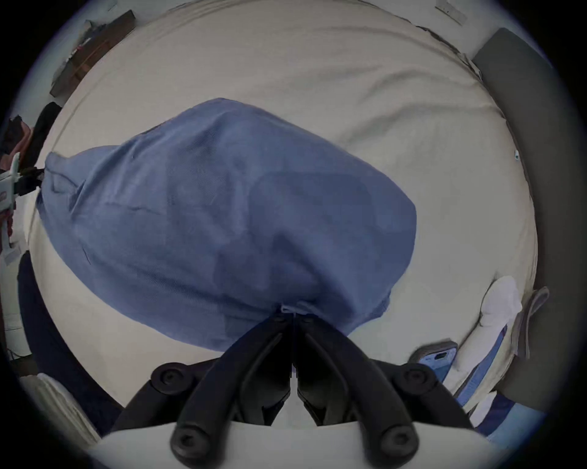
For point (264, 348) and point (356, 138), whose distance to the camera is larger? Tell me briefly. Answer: Point (356, 138).
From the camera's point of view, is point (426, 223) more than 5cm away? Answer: yes
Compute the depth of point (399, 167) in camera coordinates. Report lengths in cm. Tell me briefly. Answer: Somewhere near 12.0cm.
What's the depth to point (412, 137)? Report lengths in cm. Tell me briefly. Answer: Estimated at 11.8cm.
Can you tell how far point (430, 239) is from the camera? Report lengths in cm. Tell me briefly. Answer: Close to 11.4cm.
